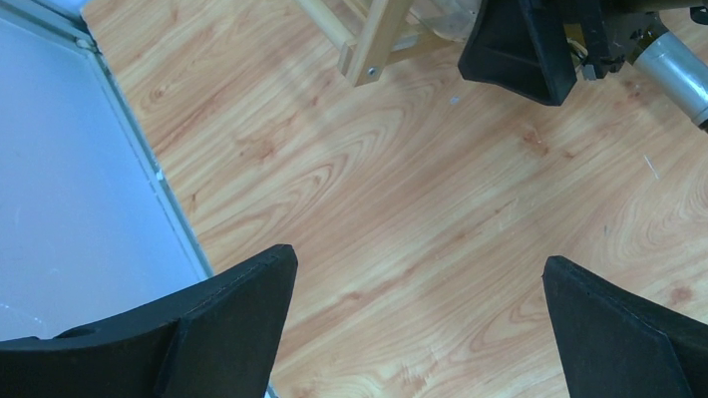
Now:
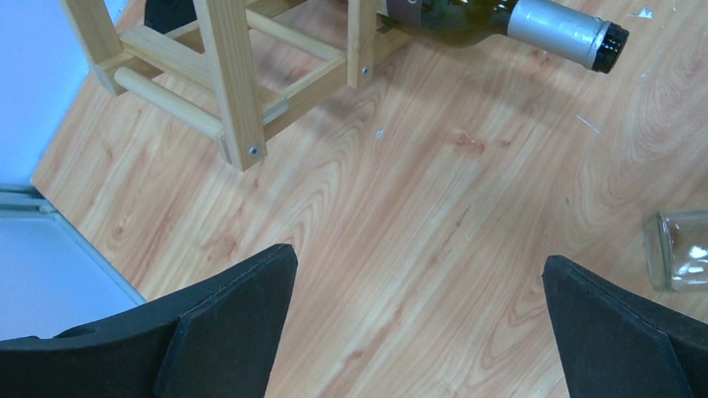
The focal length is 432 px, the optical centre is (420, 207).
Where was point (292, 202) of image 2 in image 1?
[344, 132]
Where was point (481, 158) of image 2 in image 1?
[541, 159]
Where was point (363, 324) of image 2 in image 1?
[372, 270]
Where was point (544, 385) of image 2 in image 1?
[521, 384]
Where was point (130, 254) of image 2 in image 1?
[161, 121]
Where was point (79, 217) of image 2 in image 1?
[120, 66]
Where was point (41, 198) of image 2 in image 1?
[85, 31]
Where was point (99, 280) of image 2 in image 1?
[117, 134]
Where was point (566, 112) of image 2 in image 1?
[636, 148]
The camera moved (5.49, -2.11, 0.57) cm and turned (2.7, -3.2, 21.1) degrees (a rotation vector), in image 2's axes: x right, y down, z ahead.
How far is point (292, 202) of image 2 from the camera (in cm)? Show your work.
Same point in image 1: (344, 132)
Lens distortion: small
Corrected for the turn = (344, 132) rotated by (-2.7, 3.2, -21.1) degrees = (351, 180)
Disparity in x = 351 - 292 = 59 px
Pixels from centre = 351 - 420 = -69 px
Depth = (focal length * move right - pixels from centre * move ahead) / disparity = (432 * 5.49 - (-69) * 0.57) / 59 = (2371.68 - (-39.33)) / 59 = 2411.01 / 59 = 40.9 cm
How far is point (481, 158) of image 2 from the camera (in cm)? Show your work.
Same point in image 1: (541, 159)
Lens distortion: small
Corrected for the turn = (541, 159) rotated by (-2.7, 3.2, -21.1) degrees = (544, 133)
Disparity in x = 544 - 481 = 63 px
Pixels from centre = 544 - 420 = 124 px
Depth = (focal length * move right - pixels from centre * move ahead) / disparity = (432 * 5.49 - 124 * 0.57) / 63 = (2371.68 - 70.68) / 63 = 2301 / 63 = 36.5 cm
